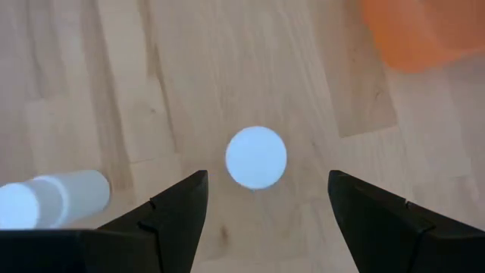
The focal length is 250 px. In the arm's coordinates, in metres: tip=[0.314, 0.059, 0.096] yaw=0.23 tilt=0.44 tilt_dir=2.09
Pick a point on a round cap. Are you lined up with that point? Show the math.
Round cap: at (256, 149)
Where the gripper would land: (268, 172)
Offset right in the image ≈ -0.007 m
Offset up in the image ≈ 0.013 m
Image right, in the arm's axes = (cos(yaw), sin(yaw)) = (cos(0.23), sin(0.23)) = (0.974, 0.228)
Image up, in the arm's axes = (-sin(yaw), cos(yaw)) = (-0.228, 0.974)
Move = offset right · image right + offset up · image up = -0.007 · (0.974, 0.228) + 0.013 · (-0.228, 0.974) = (-0.010, 0.011) m
Goal = tip + move = (0.314, 0.059) + (-0.010, 0.011) = (0.304, 0.070) m
Length of the move = √((-0.010)² + 0.011²) = 0.015 m
Lined up (within 0.02 m)? 0.015 < 0.02, so yes
